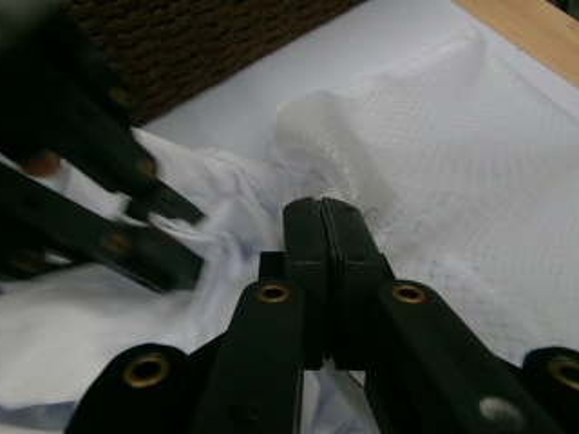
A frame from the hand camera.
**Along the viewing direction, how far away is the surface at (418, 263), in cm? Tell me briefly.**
Relative to the camera, the surface at (418, 263) sits at a depth of 24.6 cm.

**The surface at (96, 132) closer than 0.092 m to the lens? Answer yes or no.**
no

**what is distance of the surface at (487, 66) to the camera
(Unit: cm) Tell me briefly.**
The surface at (487, 66) has a depth from the camera of 31.5 cm.

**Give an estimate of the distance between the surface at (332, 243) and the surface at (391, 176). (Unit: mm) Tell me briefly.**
The real-world distance between the surface at (332, 243) and the surface at (391, 176) is approximately 192 mm.

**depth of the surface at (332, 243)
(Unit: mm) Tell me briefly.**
Along the camera's viewing axis, the surface at (332, 243) is 93 mm out.

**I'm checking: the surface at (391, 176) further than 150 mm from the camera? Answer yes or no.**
yes

